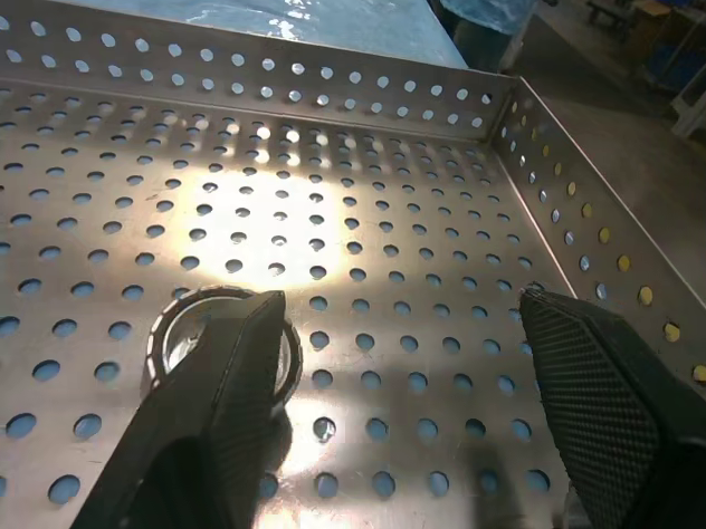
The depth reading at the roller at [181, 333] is 12.2 cm.
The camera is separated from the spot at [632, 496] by 6.3 cm.
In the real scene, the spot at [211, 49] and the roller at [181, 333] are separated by 15.4 cm, point to point.
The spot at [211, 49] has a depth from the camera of 21.2 cm.
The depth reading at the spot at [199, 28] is 20.6 cm.
